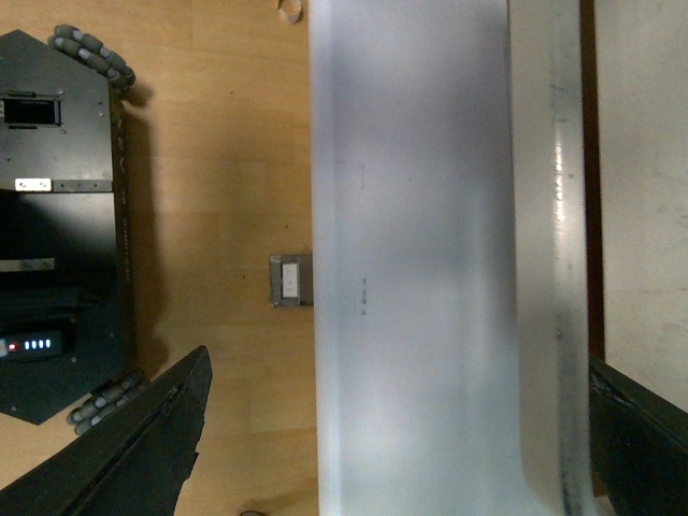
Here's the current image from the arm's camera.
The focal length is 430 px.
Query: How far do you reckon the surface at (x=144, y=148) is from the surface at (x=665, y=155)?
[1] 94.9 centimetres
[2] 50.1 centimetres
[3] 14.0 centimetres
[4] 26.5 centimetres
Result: 1
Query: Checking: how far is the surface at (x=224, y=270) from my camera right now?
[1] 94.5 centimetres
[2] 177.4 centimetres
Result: 1
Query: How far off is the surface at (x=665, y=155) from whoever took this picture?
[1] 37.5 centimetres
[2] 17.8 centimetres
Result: 2
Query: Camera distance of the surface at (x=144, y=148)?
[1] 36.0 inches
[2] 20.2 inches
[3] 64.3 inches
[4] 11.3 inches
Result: 1
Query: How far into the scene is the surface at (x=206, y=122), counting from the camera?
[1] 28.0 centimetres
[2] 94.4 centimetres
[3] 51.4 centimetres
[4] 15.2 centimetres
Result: 2
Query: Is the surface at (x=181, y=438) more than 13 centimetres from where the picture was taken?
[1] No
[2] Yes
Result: 1
